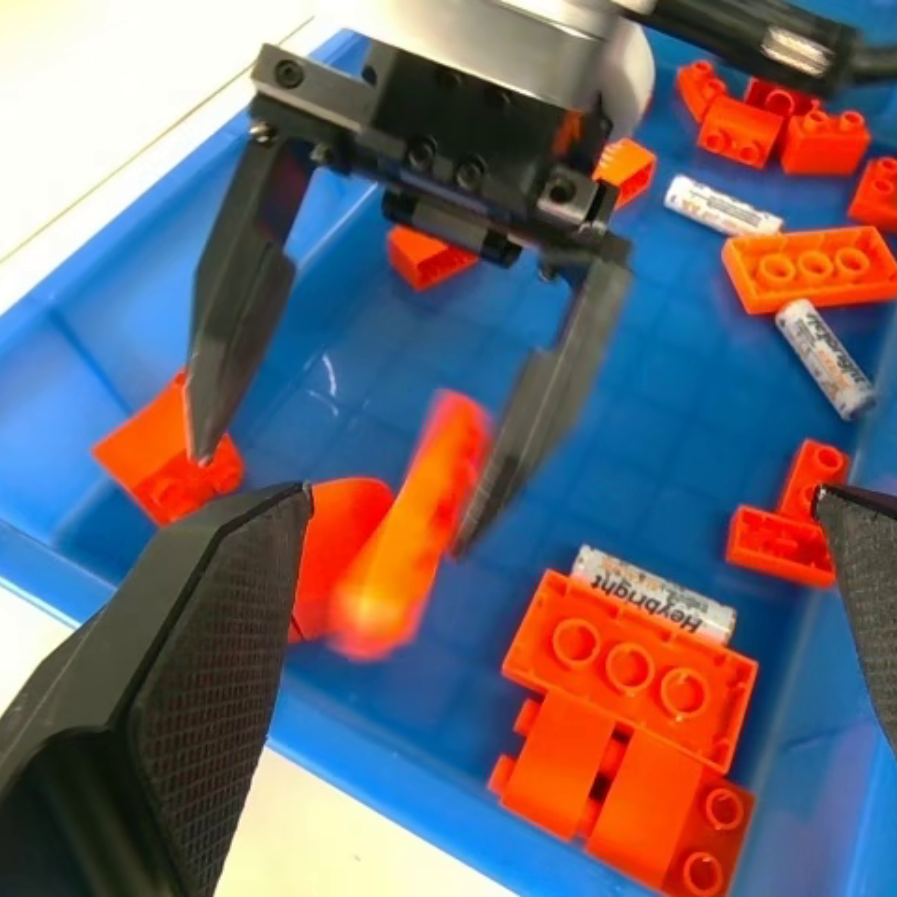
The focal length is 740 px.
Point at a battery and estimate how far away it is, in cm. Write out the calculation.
Location: (802, 326)
Edge pixels: (786, 304), (863, 410)
Apparent size = sqrt((863 - 786)**2 + (410 - 304)**2) = 131 px
True size ~ 4.5 cm
Distance from the camera = focal length * true size / apparent size = 740 * 4.5 / 131 = 25.4 cm
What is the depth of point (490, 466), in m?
0.16
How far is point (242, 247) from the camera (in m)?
0.16
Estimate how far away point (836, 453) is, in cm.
22.5
